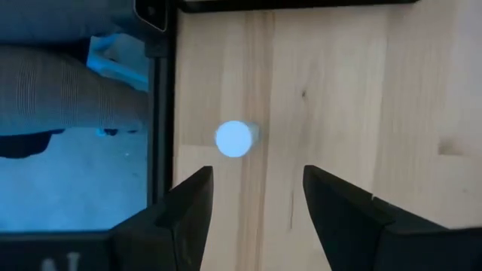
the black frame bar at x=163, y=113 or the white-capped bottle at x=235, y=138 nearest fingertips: The white-capped bottle
